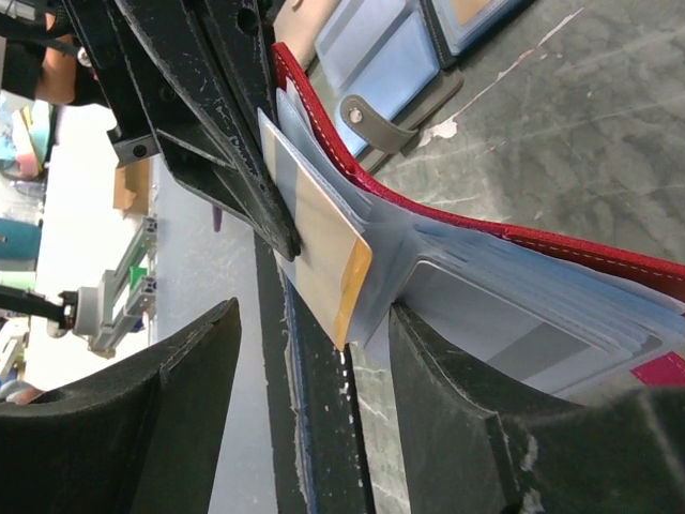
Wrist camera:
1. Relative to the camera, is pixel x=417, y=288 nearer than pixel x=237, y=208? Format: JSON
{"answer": true}
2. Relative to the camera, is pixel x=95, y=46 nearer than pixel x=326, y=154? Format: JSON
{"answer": false}
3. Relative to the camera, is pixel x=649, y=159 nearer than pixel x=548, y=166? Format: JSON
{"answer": true}
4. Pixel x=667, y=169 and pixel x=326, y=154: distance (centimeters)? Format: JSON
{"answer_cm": 14.1}
